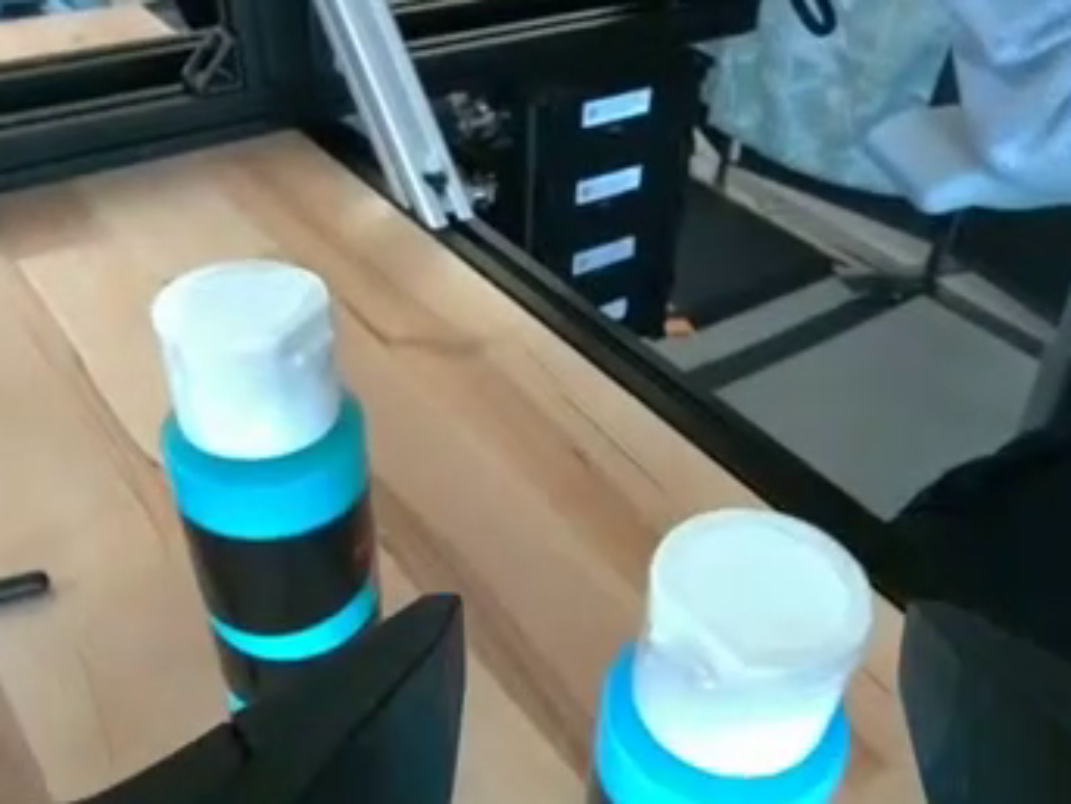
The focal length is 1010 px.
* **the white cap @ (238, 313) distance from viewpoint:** 15.5 centimetres
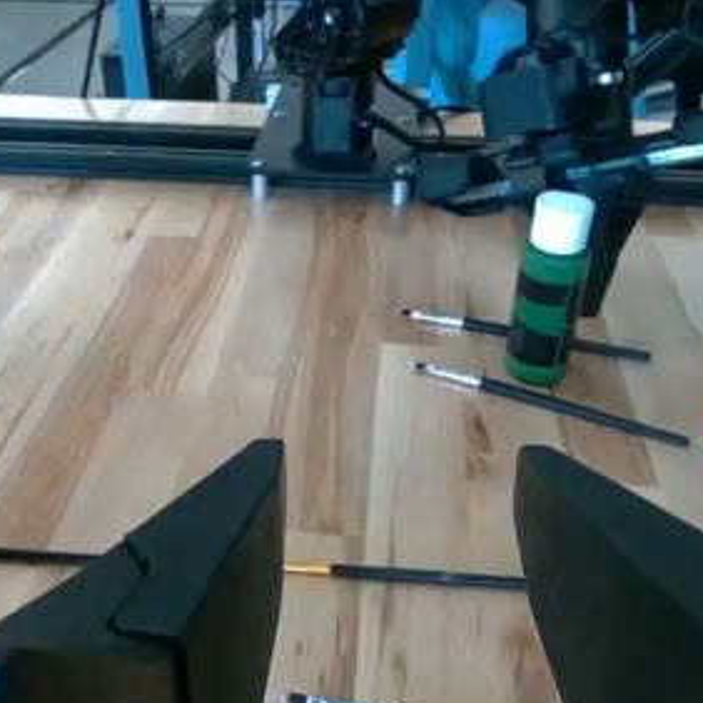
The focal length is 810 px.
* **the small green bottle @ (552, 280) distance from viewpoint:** 39.2 centimetres
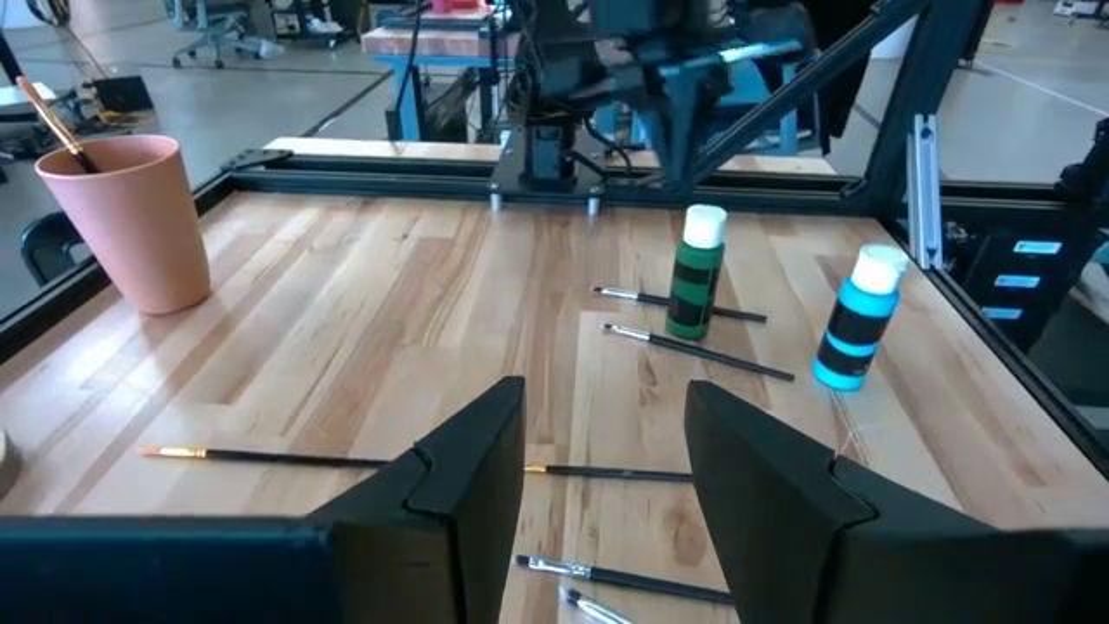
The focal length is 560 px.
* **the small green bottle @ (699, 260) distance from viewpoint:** 39.0 centimetres
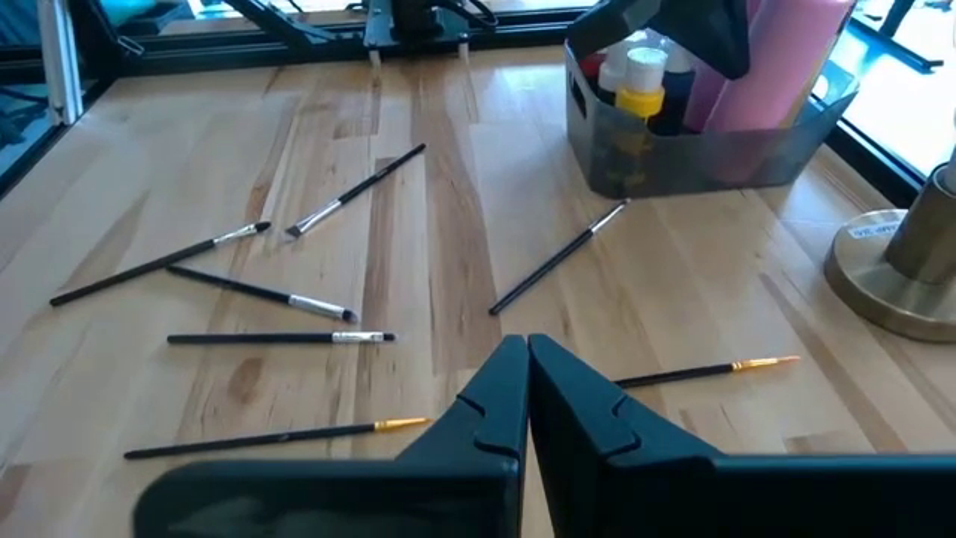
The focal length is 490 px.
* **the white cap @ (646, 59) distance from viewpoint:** 32.8 centimetres
